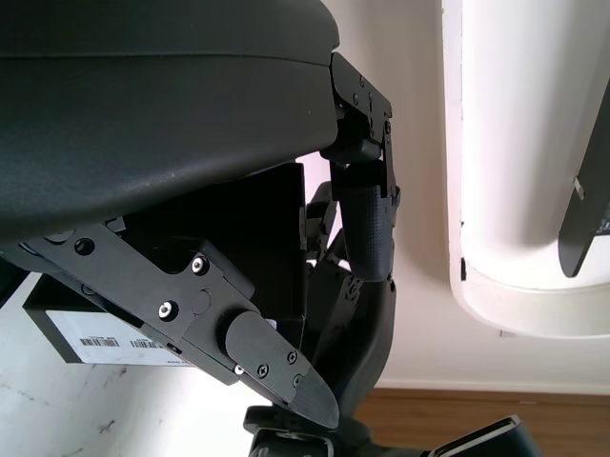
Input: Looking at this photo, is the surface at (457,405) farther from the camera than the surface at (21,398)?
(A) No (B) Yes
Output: (B) Yes
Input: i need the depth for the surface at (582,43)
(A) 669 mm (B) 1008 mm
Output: (A) 669 mm
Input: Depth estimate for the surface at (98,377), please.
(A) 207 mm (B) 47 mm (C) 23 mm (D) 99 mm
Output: (A) 207 mm
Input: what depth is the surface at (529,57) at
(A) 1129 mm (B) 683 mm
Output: (B) 683 mm
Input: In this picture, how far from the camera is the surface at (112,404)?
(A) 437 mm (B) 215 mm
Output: (B) 215 mm
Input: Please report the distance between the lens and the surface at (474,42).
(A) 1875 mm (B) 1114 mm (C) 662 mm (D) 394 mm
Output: (C) 662 mm
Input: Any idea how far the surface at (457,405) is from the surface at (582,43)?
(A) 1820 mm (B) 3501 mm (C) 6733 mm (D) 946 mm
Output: (A) 1820 mm
